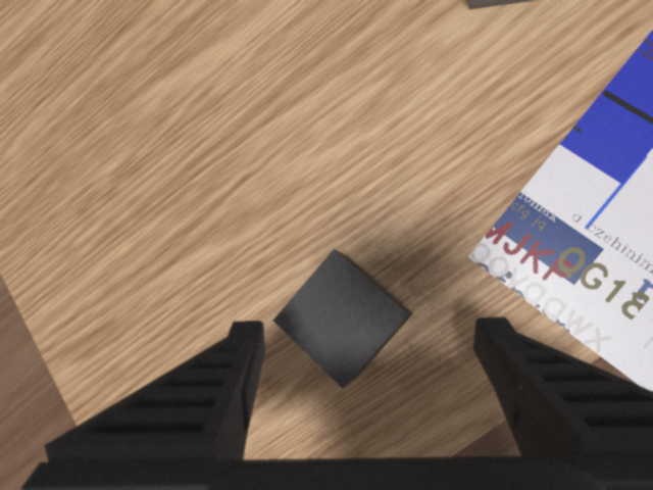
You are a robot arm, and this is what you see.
Measured from the camera, the closer of the block near (x=342, y=317) and the surface at (x=15, y=403) is the block near (x=342, y=317).
Measured from the camera, the closer of the surface at (x=267, y=3) and the surface at (x=519, y=93) is the surface at (x=519, y=93).
Measured from the camera, the closer of the surface at (x=139, y=350) and the surface at (x=581, y=298) is the surface at (x=581, y=298).
Measured from the camera, the closer of the surface at (x=488, y=155) and the surface at (x=168, y=150) is the surface at (x=488, y=155).
